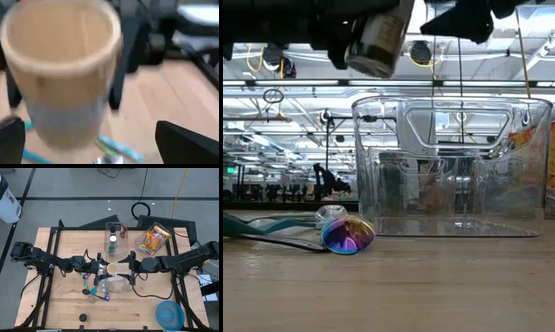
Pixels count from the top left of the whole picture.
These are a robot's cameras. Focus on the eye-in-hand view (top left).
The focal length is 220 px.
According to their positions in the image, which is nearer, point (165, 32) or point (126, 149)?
point (165, 32)

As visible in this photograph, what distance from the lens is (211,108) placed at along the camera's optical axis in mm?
539

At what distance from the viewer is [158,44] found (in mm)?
203

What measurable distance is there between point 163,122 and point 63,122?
0.048m

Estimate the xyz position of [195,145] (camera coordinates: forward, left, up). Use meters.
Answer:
(0.083, -0.030, -0.023)

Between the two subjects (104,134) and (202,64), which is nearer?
(104,134)

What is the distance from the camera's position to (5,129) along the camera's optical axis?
0.086 m

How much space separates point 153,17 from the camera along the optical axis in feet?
0.601

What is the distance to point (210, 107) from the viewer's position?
0.540 meters

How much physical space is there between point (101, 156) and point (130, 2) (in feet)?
11.185

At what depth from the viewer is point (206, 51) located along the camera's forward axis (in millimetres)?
691

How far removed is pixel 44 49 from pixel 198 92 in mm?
534

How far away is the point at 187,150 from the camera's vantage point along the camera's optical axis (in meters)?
0.087

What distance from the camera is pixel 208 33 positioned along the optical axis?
1.812 metres

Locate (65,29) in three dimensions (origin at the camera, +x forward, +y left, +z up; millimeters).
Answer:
(111, 23, 27)

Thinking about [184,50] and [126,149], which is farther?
[184,50]

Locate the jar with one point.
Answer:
[61, 65]

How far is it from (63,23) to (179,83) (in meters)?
0.526
